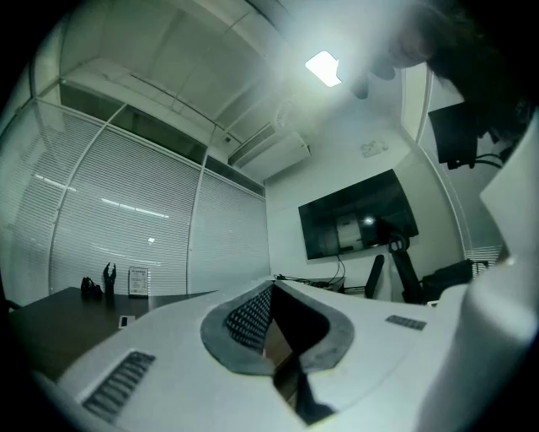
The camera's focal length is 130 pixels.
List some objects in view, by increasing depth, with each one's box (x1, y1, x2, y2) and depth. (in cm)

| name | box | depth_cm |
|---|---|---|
| black wall-mounted television | [299, 170, 419, 260] | 128.8 |
| white air conditioner | [237, 132, 310, 181] | 188.2 |

